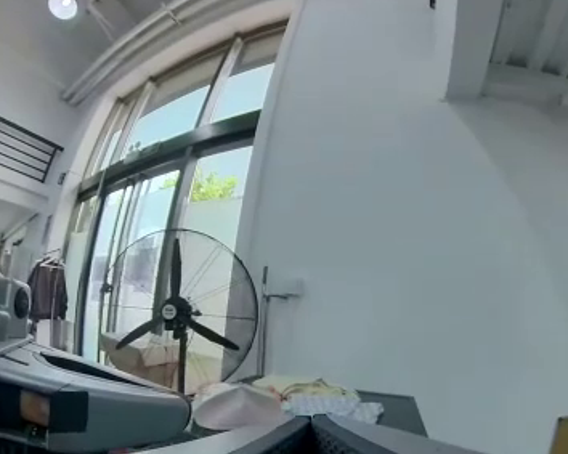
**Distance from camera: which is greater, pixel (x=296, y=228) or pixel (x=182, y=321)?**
Pixel (x=296, y=228), I'd say.

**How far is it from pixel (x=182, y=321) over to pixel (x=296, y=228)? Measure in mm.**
About 692 mm, straight-line.

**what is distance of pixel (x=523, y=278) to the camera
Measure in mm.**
Roughly 742 mm.

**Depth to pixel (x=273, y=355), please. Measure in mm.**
Close to 1057 mm.

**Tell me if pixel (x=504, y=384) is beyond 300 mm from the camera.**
yes

